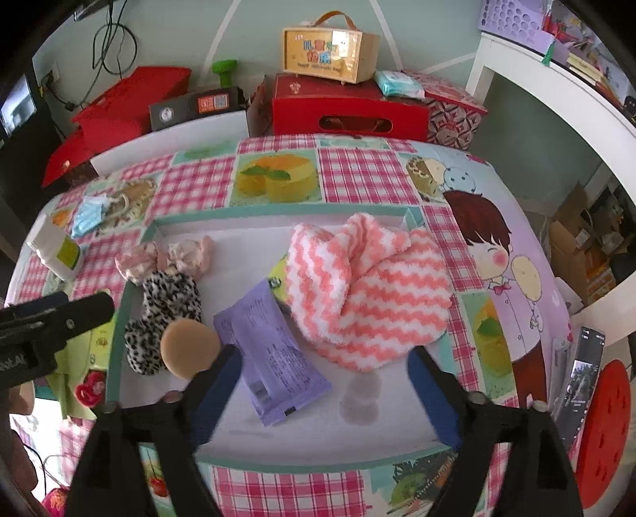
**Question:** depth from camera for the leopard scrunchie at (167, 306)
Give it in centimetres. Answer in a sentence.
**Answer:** The leopard scrunchie at (167, 306) lies at roughly 18.2 centimetres from the camera.

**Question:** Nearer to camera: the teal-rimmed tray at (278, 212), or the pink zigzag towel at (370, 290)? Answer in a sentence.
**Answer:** Between the teal-rimmed tray at (278, 212) and the pink zigzag towel at (370, 290), the one that comes first in depth is the pink zigzag towel.

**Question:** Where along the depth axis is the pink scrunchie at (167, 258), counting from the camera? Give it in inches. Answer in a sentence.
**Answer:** From the viewpoint of this photo, the pink scrunchie at (167, 258) is 8.2 inches away.

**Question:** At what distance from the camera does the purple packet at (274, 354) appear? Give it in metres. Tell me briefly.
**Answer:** The purple packet at (274, 354) sits 0.177 metres from the camera.

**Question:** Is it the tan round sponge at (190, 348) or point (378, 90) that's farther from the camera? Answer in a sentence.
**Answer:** Of the tan round sponge at (190, 348) and point (378, 90), the more distant from the viewpoint is point (378, 90).

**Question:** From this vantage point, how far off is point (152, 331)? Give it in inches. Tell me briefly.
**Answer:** The camera sees point (152, 331) at a depth of 6.5 inches.

